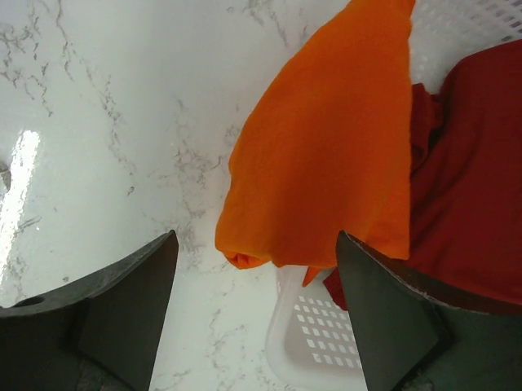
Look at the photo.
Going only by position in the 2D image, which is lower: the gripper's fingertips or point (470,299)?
Point (470,299) is lower in the 2D image.
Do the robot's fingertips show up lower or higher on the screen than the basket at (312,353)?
The robot's fingertips are higher in the image.
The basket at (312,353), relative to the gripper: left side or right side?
Right, as far as I can tell.
